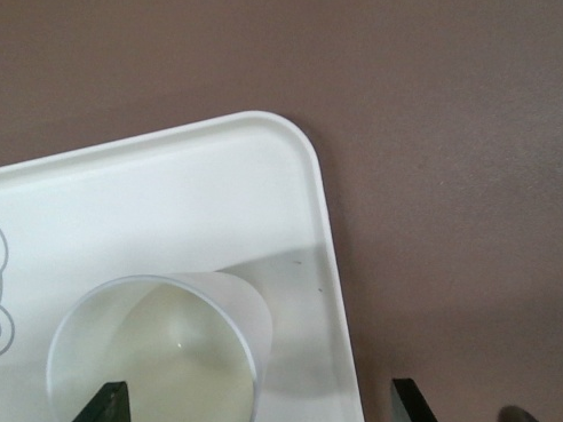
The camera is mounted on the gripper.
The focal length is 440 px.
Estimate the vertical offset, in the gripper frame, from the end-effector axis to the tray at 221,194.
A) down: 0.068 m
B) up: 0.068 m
B
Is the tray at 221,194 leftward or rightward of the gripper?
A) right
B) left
B
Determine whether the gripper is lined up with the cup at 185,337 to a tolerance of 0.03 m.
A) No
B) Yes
A
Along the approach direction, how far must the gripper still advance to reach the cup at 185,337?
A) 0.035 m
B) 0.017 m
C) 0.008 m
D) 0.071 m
D
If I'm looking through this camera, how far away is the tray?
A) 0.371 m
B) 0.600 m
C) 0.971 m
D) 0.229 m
D
